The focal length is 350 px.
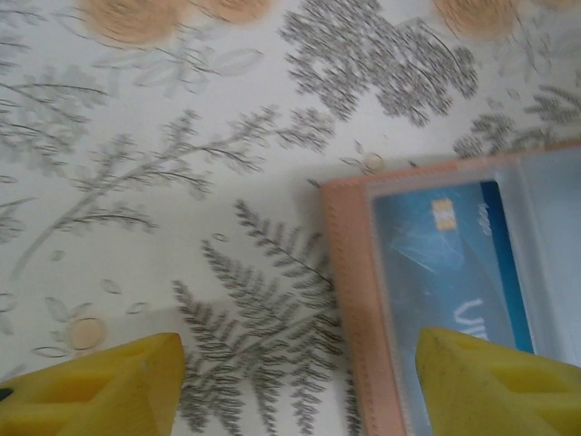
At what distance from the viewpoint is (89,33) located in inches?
5.35

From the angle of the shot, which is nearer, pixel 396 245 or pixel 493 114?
pixel 396 245

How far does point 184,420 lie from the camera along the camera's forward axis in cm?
12.6

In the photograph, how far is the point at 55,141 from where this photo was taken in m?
0.13

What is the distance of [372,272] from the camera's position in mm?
129

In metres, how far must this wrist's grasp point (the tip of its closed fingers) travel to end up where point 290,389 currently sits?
0.05

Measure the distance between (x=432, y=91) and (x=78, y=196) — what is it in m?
0.15

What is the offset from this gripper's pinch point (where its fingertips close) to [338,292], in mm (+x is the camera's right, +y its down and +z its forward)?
(15, -7, 38)

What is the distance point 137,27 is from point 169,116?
39 mm

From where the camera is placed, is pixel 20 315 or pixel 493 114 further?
pixel 493 114

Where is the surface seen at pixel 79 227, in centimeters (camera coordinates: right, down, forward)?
(-7.9, 0.3, 12.9)

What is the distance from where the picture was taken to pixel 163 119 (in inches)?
5.35

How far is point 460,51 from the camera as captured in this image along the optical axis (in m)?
0.15

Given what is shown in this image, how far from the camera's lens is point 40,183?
129mm

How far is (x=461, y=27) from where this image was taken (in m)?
0.15

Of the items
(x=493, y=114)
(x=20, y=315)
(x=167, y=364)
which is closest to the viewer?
(x=167, y=364)

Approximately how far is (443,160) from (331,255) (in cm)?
6.2

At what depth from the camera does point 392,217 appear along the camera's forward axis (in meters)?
0.13

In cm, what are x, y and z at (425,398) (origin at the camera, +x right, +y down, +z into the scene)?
(3.4, 4.6, 9.0)

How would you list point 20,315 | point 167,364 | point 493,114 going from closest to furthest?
1. point 167,364
2. point 20,315
3. point 493,114

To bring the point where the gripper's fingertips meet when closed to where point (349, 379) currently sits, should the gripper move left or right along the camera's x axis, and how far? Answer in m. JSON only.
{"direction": "right", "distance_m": 0.019}

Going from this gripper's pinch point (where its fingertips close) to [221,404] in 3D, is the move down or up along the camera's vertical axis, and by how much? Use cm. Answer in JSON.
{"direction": "down", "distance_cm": 3.3}

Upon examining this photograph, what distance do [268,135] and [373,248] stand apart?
0.195ft

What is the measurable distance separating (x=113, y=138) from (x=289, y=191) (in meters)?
0.07

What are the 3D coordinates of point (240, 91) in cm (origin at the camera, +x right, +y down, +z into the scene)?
(-2.1, -5.1, 14.0)

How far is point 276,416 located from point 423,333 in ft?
0.23
